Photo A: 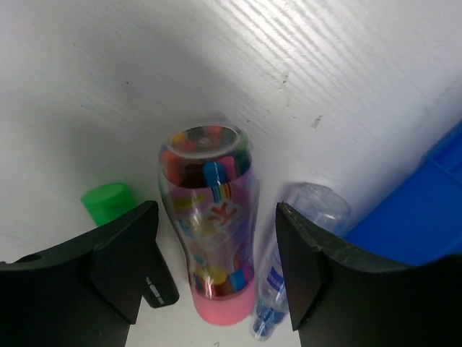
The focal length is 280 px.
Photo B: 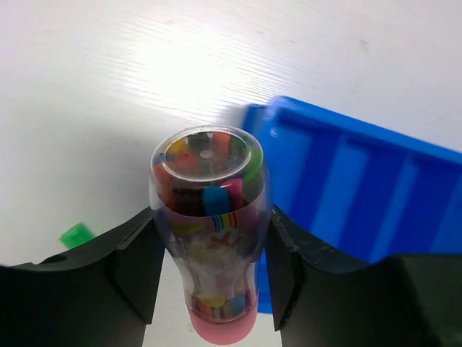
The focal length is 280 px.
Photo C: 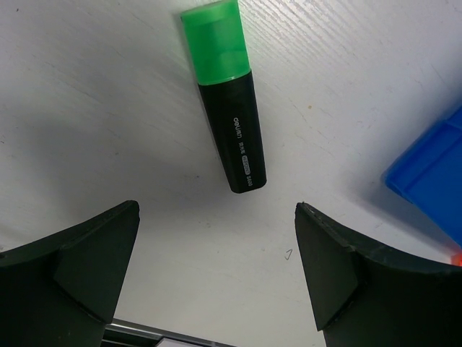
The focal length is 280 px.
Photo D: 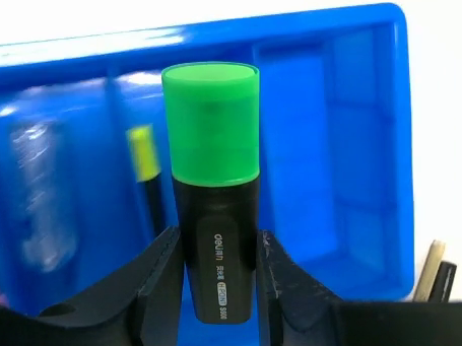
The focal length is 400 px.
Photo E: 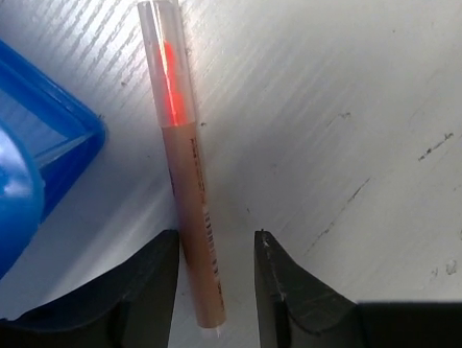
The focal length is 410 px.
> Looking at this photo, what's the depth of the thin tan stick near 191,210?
14.2 cm or so.
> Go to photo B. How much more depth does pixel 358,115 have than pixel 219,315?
The gap is 18.9 cm.
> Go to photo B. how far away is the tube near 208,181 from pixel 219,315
My estimate is 8.5 cm.
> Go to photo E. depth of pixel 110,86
It's 13.6 cm away.
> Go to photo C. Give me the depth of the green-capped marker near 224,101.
I'd say 14.2 cm.
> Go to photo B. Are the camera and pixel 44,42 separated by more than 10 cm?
Yes
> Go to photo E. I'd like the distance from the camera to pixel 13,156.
I'd say 7.4 cm.
